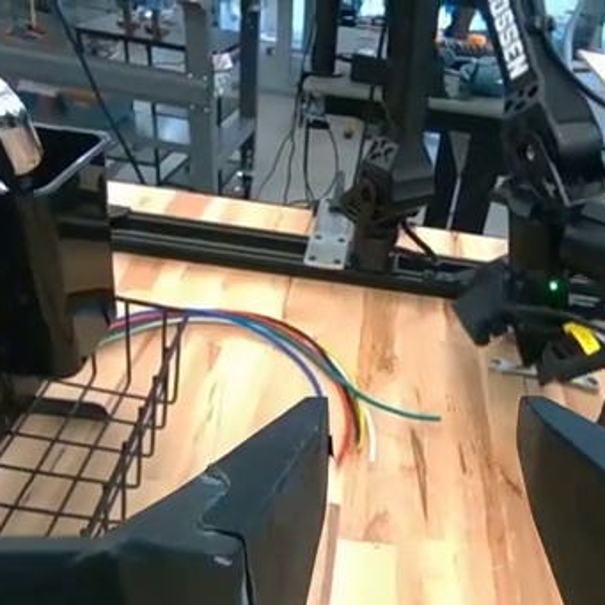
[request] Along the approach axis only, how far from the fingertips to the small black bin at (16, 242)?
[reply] approximately 197mm
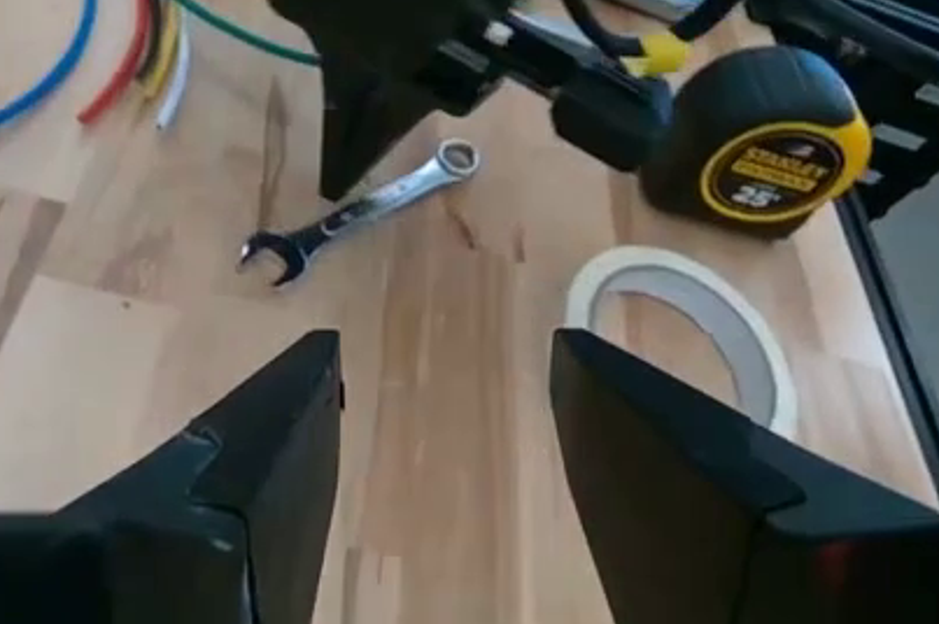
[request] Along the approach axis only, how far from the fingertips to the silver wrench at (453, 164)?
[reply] approximately 231mm
